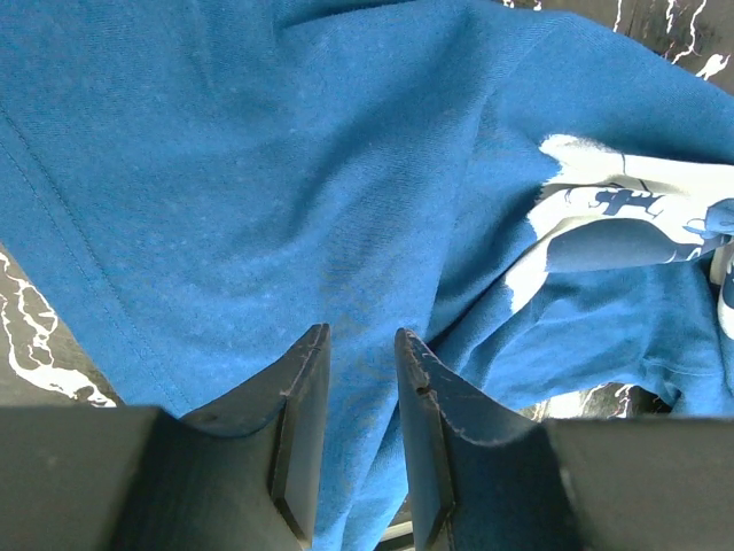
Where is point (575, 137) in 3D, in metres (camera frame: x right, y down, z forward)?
(0.095, -0.066, 0.205)

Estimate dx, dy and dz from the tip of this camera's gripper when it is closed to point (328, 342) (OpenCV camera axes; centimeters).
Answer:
(-1.0, -0.1, -2.0)

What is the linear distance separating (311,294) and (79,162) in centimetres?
10.5

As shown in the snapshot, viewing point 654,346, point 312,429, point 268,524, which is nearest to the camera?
point 268,524

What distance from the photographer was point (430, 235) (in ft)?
0.62

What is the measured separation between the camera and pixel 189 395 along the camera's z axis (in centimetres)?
22.1

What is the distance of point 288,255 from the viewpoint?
0.20 m

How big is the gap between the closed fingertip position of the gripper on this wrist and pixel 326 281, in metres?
0.06

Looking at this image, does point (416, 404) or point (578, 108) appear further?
point (578, 108)

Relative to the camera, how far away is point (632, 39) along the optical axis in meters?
0.20

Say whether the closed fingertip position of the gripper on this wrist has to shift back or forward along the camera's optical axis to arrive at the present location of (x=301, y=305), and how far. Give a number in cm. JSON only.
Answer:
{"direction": "forward", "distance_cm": 6.4}

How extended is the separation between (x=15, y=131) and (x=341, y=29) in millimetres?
118

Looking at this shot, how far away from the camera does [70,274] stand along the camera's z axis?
179 mm

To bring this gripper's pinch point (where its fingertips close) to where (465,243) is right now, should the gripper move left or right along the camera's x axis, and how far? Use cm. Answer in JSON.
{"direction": "right", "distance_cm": 5.0}

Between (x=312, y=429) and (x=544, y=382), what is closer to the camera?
(x=312, y=429)

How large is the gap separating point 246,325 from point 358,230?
71 millimetres

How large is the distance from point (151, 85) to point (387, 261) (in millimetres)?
111

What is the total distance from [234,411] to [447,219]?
13.3 centimetres

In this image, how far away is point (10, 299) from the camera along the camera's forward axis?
0.587 ft

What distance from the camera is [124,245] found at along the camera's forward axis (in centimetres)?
18.0

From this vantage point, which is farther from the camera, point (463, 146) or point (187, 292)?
point (187, 292)

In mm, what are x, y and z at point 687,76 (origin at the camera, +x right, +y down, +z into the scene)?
(140, -89, 195)

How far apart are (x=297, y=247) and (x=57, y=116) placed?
9.8 centimetres

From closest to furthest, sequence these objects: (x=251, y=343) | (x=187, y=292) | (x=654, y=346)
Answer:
(x=187, y=292), (x=251, y=343), (x=654, y=346)

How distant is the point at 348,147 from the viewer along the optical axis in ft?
0.59

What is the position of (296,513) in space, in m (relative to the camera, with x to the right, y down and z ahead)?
(-0.013, 0.042, 0.080)

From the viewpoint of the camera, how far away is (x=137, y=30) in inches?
5.80
